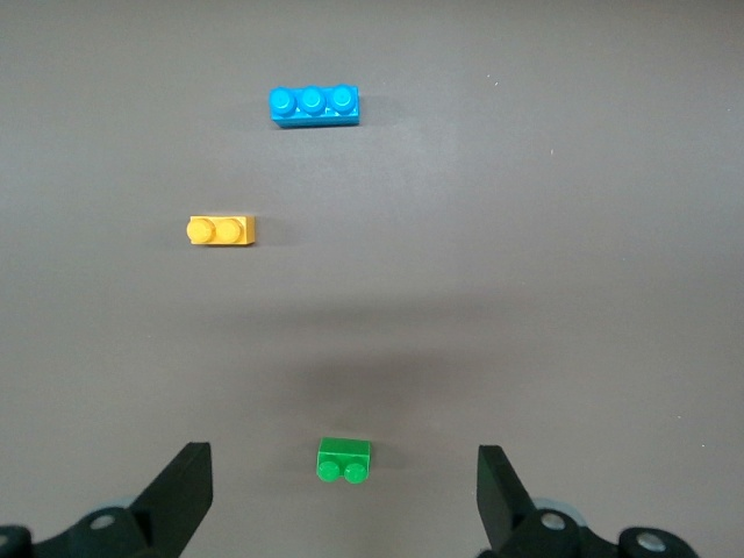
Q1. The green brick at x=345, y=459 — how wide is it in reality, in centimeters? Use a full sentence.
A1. The green brick at x=345, y=459 measures 6.5 cm across.

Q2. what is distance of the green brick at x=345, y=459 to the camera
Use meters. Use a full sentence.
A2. Relative to the camera, the green brick at x=345, y=459 sits at a depth of 0.544 m.

